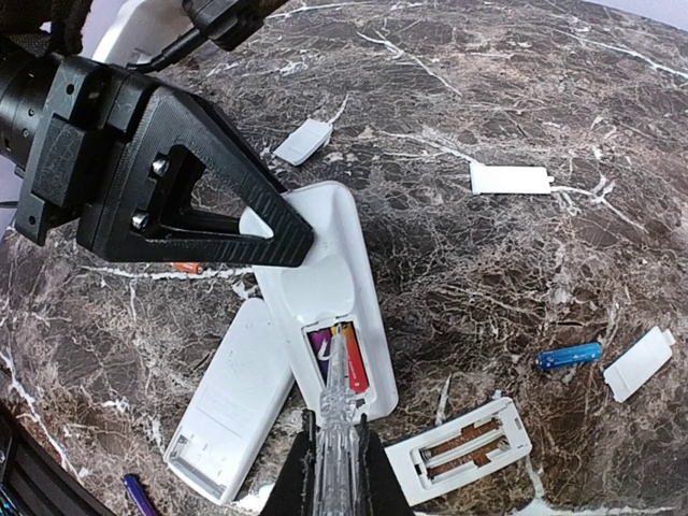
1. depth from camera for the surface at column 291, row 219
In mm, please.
Maybe 135 mm.
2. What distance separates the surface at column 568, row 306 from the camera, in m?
Its depth is about 0.200 m.
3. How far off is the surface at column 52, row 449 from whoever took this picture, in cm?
Estimated at 23.2 cm.
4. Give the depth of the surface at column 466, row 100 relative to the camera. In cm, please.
Depth: 29.4 cm.
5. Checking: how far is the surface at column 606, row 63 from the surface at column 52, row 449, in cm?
Straight line: 67.0 cm.
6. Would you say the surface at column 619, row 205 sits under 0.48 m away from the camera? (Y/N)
Y
